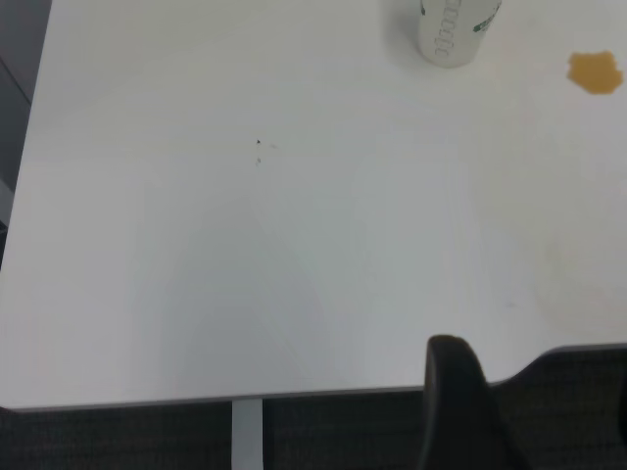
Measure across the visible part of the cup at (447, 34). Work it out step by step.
Physical span ≈ 6.3 cm
Endpoints: (417, 34), (485, 34)
Span in the image = 485 - 417 = 68 px
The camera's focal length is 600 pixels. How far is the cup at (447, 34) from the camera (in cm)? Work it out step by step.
Distance from the camera = focal length · physical span / span in the image = 600 · 6.3 / 68 = 55.6 cm
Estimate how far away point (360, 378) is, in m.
0.464
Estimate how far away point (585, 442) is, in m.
1.211
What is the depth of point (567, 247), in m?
0.510
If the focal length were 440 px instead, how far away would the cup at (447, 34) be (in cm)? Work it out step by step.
Distance from the camera = focal length · physical span / span in the image = 440 · 6.3 / 68 = 40.8 cm
